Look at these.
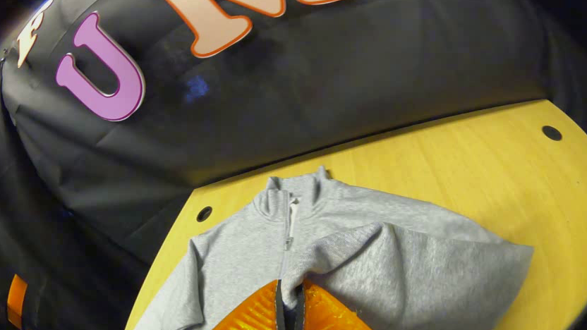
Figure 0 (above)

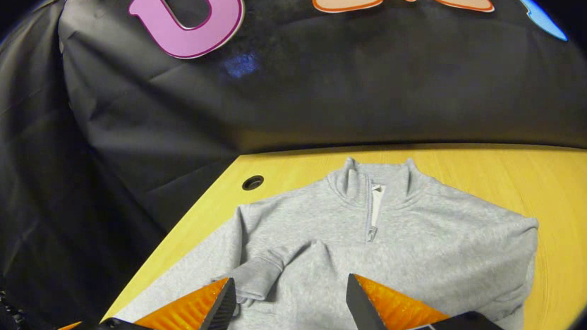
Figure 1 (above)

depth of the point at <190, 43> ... 38 cm.
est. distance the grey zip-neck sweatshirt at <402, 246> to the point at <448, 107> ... 31 cm.
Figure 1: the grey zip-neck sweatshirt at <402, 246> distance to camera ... 24 cm.
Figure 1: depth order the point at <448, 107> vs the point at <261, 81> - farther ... The point at <261, 81>.
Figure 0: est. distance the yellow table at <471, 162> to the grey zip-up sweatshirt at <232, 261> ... 48 cm.
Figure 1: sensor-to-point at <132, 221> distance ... 65 cm.
